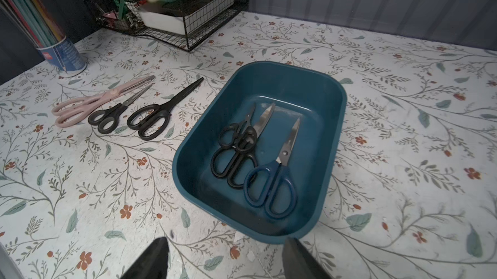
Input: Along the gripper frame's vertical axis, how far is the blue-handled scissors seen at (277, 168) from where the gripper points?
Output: 6.0 cm down
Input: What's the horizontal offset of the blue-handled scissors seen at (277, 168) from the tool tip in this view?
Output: 6.7 cm to the right
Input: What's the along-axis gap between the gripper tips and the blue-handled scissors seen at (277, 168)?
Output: 15.4 cm
